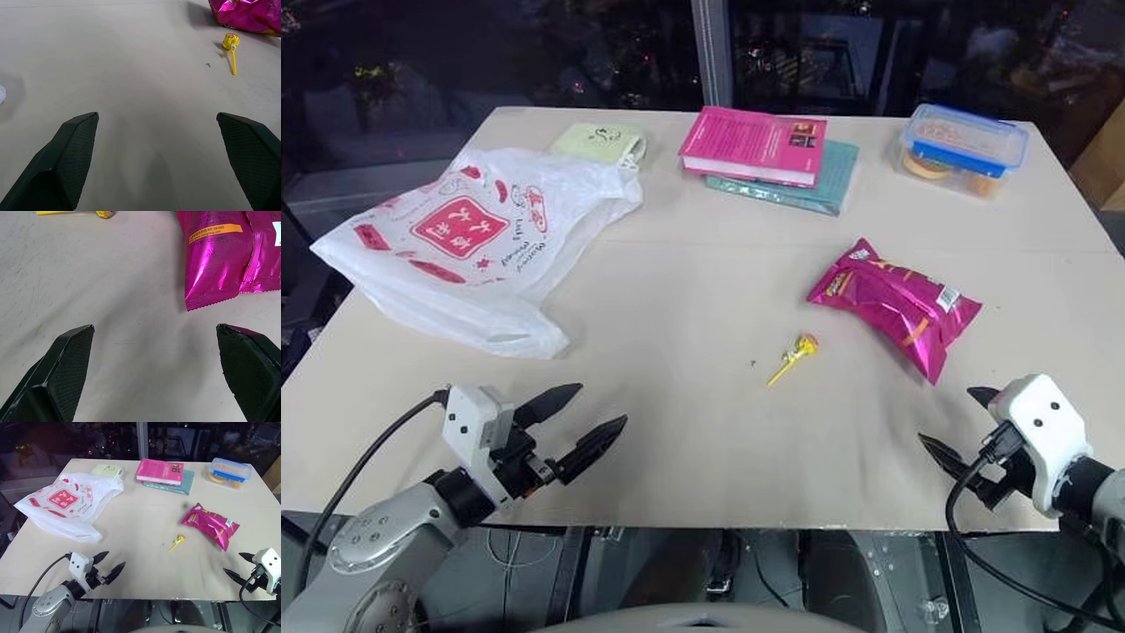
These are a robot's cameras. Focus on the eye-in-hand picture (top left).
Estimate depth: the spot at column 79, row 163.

0.073 m

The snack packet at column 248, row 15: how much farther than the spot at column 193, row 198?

0.188 m

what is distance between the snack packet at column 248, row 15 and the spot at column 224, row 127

0.293 m

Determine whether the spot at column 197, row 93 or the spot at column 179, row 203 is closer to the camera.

The spot at column 179, row 203

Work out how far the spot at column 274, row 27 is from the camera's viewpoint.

0.291 m

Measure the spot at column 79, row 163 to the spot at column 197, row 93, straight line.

0.136 m

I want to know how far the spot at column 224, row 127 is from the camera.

0.094 m

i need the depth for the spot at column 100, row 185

0.102 m

